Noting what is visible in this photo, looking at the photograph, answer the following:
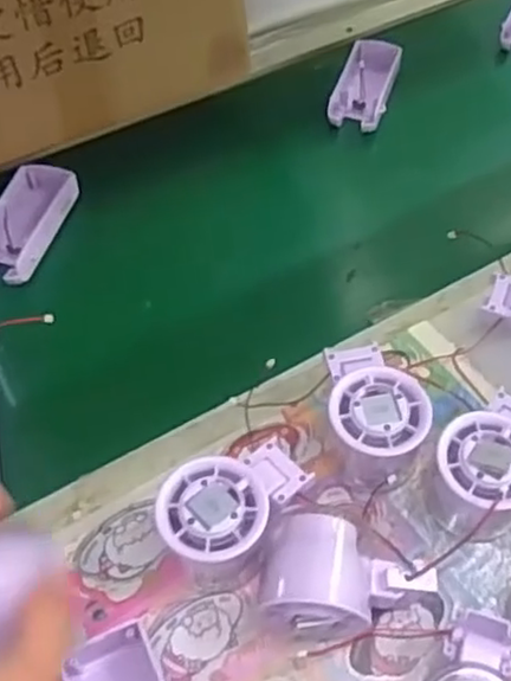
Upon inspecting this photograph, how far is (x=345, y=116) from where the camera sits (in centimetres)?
70.6

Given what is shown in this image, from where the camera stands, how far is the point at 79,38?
1.948ft

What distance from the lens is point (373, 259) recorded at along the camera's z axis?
0.838 m

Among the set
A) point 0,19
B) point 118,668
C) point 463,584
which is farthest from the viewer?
point 0,19

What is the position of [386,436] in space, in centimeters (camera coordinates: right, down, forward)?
(7.4, 5.4, 44.2)

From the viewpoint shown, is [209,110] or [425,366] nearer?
[425,366]

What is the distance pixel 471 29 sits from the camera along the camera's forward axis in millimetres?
779

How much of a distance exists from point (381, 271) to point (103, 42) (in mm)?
376

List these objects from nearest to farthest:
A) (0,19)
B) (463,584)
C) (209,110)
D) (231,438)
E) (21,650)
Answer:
1. (21,650)
2. (463,584)
3. (231,438)
4. (0,19)
5. (209,110)

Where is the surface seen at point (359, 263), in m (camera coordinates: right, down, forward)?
(0.111, -0.082, 0.840)

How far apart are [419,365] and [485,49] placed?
1.363 feet

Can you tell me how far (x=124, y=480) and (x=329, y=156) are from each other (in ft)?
1.451

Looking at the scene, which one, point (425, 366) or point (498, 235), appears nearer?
point (425, 366)

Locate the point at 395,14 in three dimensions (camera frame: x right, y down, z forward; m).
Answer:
(0.142, -0.329, 0.790)

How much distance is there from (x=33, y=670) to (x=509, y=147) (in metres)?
0.679

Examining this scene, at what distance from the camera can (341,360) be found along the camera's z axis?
49.3cm

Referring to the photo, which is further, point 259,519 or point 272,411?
point 272,411

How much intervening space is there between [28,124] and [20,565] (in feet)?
1.334

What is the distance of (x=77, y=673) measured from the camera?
0.404 metres

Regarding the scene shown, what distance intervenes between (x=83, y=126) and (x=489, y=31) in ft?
1.361

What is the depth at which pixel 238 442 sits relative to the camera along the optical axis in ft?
1.635

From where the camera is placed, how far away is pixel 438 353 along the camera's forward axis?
53.2 cm

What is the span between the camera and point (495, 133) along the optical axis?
0.798m
